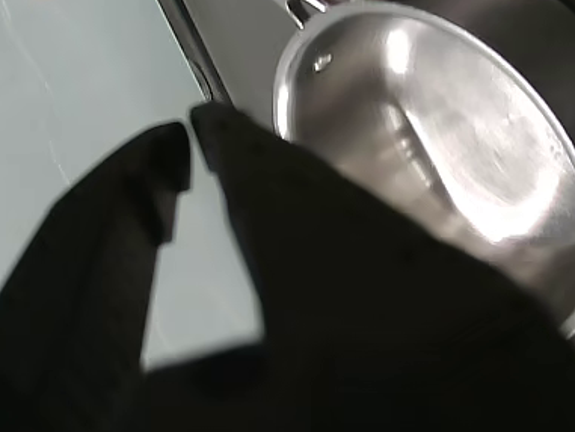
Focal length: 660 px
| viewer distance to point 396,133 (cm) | 43.9 |
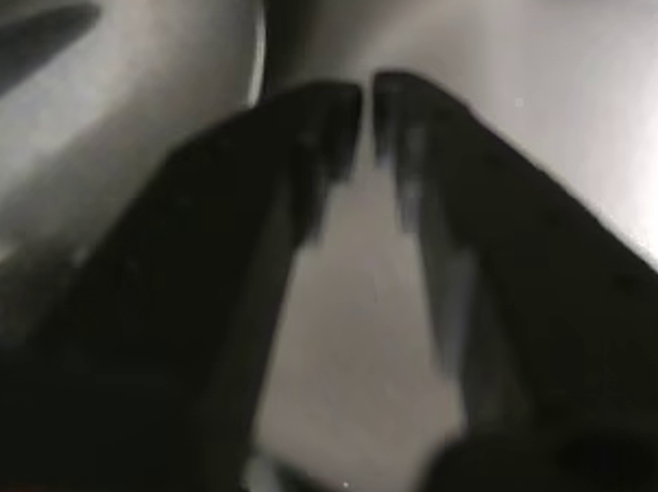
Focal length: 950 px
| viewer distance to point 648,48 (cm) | 13.5 |
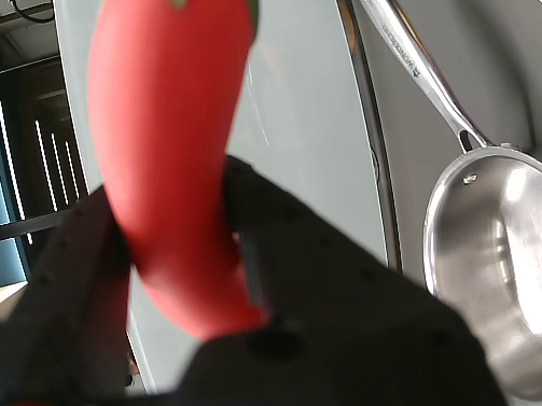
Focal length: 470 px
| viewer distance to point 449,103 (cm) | 34.6 |
